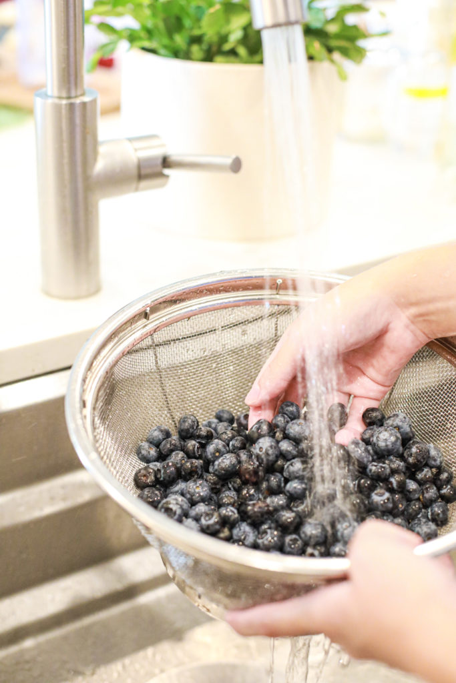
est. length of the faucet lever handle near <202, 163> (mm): 58
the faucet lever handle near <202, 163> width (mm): 12
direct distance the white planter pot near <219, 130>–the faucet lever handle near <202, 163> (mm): 90
